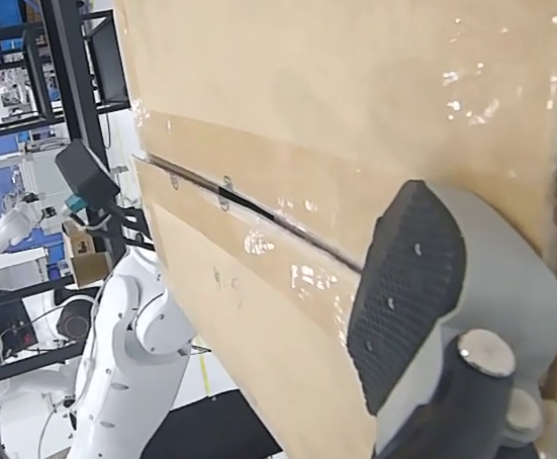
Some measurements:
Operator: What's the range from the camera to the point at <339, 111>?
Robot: Approx. 13.5 centimeters.
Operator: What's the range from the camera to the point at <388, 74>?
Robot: Approx. 11.5 centimeters.
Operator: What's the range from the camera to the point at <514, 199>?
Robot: Approx. 9.9 centimeters.
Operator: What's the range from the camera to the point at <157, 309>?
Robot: Approx. 50.4 centimeters.
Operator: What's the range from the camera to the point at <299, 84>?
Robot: Approx. 14.6 centimeters.
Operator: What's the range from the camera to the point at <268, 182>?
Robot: Approx. 18.1 centimeters.
